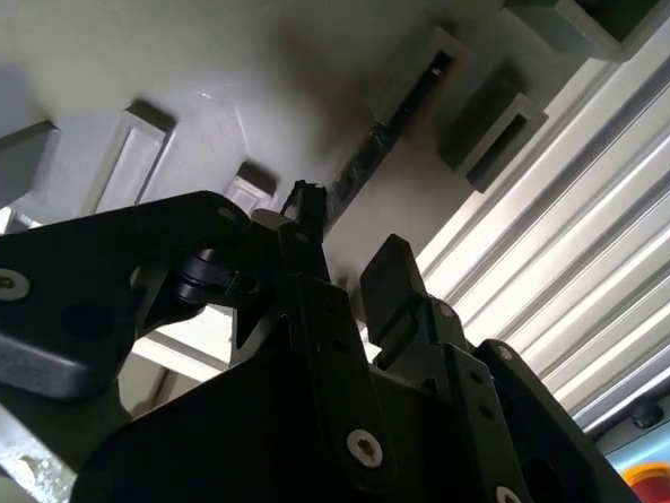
Of the ram located at 364,156 and the point at 655,409, which one is farther from the camera? Reply in plain English.

That would be the point at 655,409.

Of the point at 655,422 and the point at 351,434, which one is farther from the camera? Reply in plain English.

That would be the point at 655,422.

Of the point at 668,115 and the point at 312,263, which one is farther from the camera? Reply in plain English.

That would be the point at 668,115.

Of the point at 433,354 and the point at 366,104, which one is farther from the camera? Reply in plain English.

That would be the point at 366,104.

